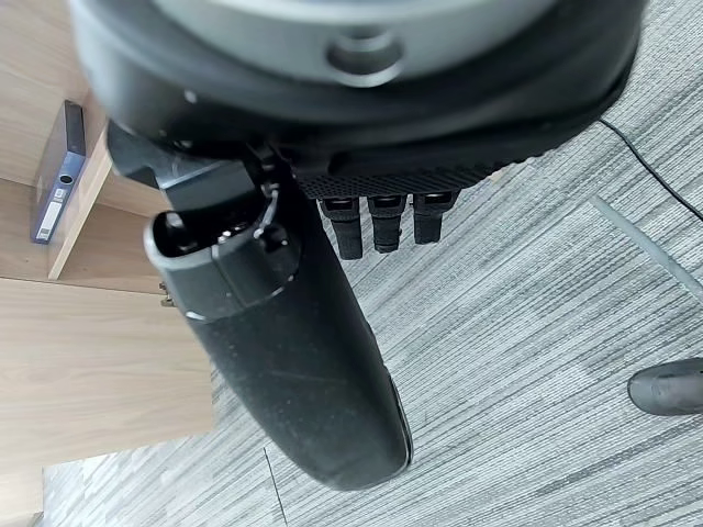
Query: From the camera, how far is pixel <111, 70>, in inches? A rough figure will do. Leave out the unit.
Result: 2
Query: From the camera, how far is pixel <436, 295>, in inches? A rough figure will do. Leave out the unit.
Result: 26
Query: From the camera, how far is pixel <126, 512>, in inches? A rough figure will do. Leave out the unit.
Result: 51
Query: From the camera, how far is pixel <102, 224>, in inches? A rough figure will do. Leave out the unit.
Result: 36
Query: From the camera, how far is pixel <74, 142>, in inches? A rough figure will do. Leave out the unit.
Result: 29
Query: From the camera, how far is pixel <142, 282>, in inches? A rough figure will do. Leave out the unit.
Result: 37
